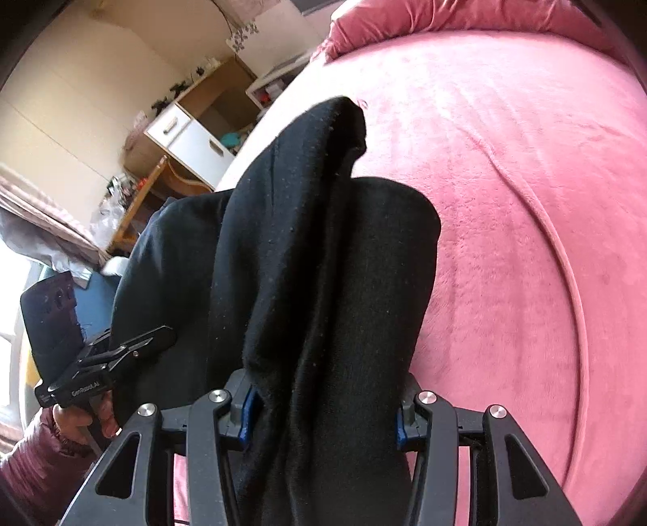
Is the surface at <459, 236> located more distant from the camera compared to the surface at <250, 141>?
no

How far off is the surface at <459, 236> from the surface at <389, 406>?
approx. 144 mm

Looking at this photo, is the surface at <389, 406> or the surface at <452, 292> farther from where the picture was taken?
the surface at <452, 292>

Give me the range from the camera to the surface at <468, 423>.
approx. 66 mm

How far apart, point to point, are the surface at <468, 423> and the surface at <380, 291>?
approx. 60 mm

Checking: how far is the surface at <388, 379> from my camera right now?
approx. 82 mm

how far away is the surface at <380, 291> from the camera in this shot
approx. 90 mm

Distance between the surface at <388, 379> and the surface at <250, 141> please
approx. 602 mm

